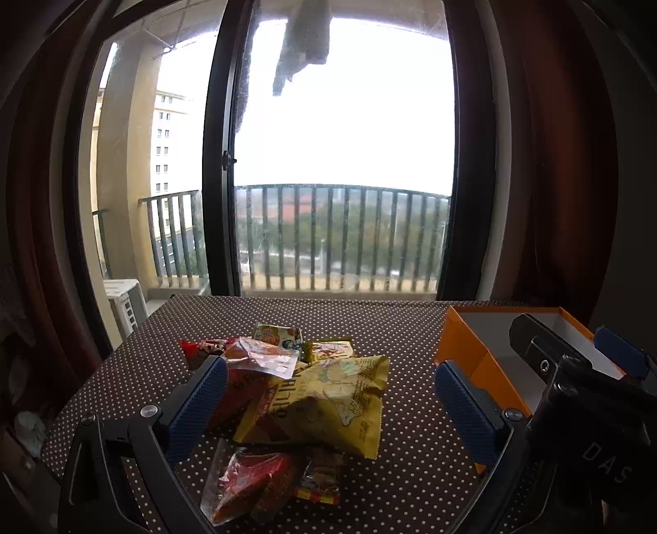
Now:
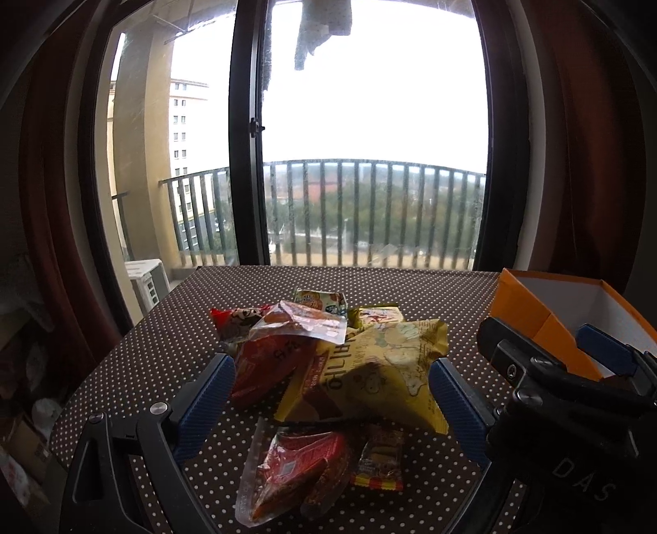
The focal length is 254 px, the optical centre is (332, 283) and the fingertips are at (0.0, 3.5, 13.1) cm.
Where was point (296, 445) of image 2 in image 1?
[251, 463]
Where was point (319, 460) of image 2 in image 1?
[265, 475]
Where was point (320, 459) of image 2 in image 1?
[266, 474]
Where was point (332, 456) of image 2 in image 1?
[276, 472]
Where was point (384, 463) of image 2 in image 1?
[324, 481]
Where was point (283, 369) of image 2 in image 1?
[242, 398]
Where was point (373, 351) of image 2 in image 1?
[314, 386]
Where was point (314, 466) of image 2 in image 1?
[260, 480]
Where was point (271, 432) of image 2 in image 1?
[230, 451]
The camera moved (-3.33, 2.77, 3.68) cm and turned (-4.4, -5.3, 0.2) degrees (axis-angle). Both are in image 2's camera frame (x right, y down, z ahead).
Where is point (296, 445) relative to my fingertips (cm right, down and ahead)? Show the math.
Same point in image 1: (251, 463)
Lens distortion: too large to triangulate
Estimated depth ≈ 19.0 cm
Right of the camera ≈ -3.2 cm
Down from the camera ≈ 14.3 cm
Offset = (right, down, depth) - fingertips = (-3.2, 14.3, 19.0) - (0.0, 3.5, 13.1) = (-3.2, 10.8, 5.9) cm
Would closing now pinch that exact spot? no
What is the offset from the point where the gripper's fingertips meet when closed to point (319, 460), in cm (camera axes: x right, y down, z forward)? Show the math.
Same point in image 1: (265, 475)
Lens distortion: too large to triangulate
Estimated depth ≈ 15.1 cm
Right of the camera ≈ -1.0 cm
Down from the camera ≈ 12.8 cm
Offset = (right, down, depth) - fingertips = (-1.0, 12.8, 15.1) - (0.0, 3.5, 13.1) = (-1.0, 9.3, 2.0) cm
Would closing now pinch that exact spot? no
